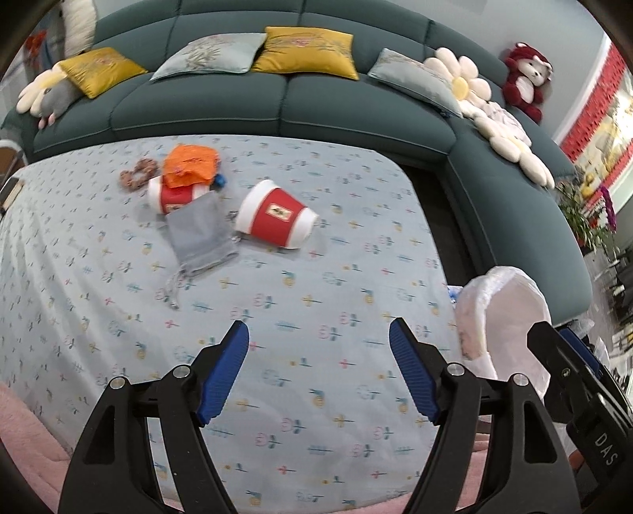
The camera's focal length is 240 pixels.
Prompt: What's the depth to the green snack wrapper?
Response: no green snack wrapper visible

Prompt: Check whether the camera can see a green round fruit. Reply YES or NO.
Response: NO

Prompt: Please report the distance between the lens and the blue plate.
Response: not found

Prompt: What depth would a depth sensor at the camera report for the grey pouch?
Response: approximately 27.9 cm

Prompt: Find the patterned tablecloth. Give the pixel, then the depth in centimetres.
Response: (x=316, y=316), 26.4 cm

Prompt: Find an orange wrapper. Give the pixel, then the depth in centimetres.
Response: (x=190, y=163), 27.3 cm

